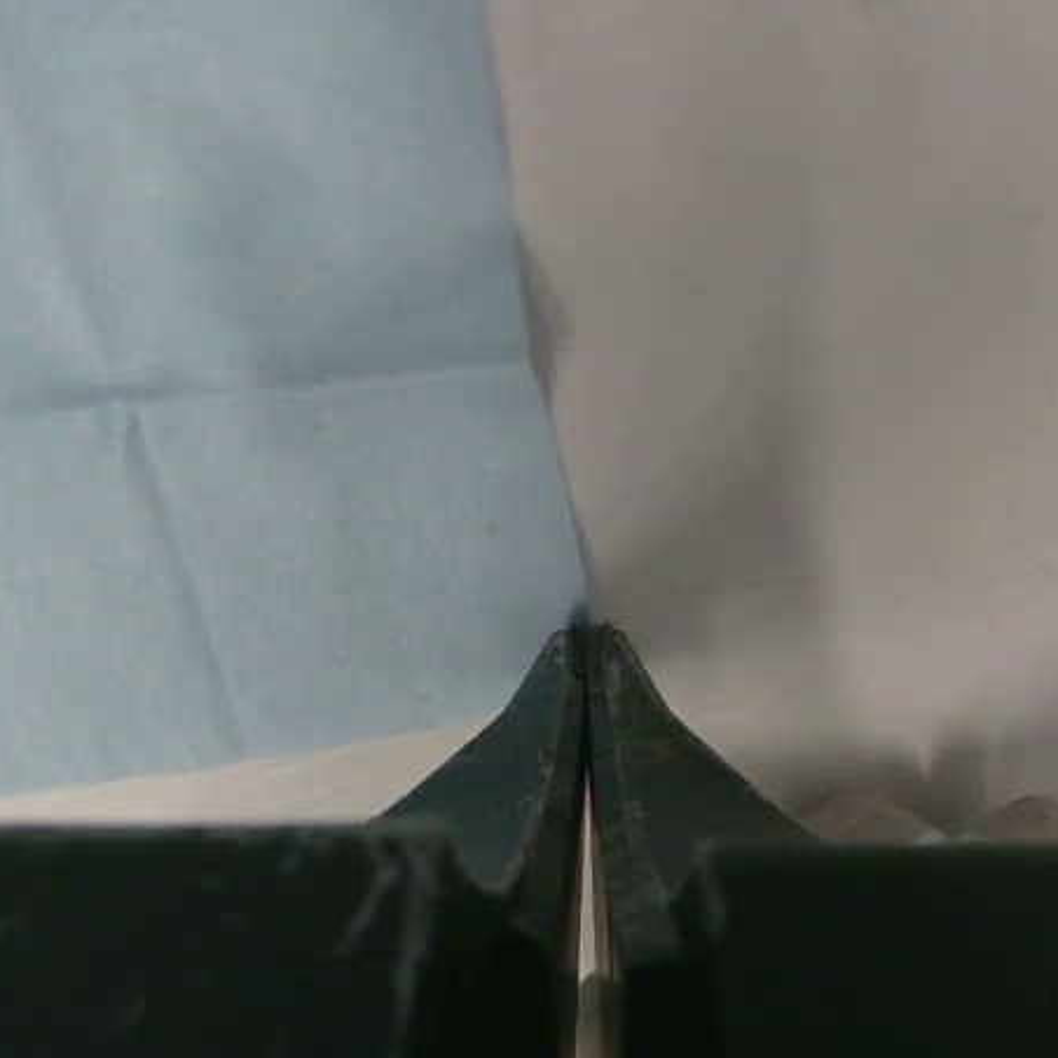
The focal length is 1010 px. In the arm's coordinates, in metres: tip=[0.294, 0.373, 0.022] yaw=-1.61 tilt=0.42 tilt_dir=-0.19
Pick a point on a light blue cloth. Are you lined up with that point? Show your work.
Light blue cloth: pixel (87, 495)
Where the gripper would land: (586, 633)
Error right in the picture ≈ -0.068 m
Error up in the picture ≈ 0.026 m
Picture right, in the arm's axes = (cos(yaw), sin(yaw)) = (cos(-1.61), sin(-1.61)) = (-0.039, -0.999)
Picture up, in the arm's axes = (-sin(yaw), cos(yaw)) = (0.999, -0.039)
Move = error right * picture right + error up * picture up = -0.068 * (-0.039, -0.999) + 0.026 * (0.999, -0.039) = (0.029, 0.067) m
Goal = tip + move = (0.294, 0.373) + (0.029, 0.067) = (0.323, 0.440) m
Length of the move = sqrt(0.029^2 + 0.067^2) = 0.073 m
Lined up (within 0.02 m)? 0.073 >= 0.02, so no
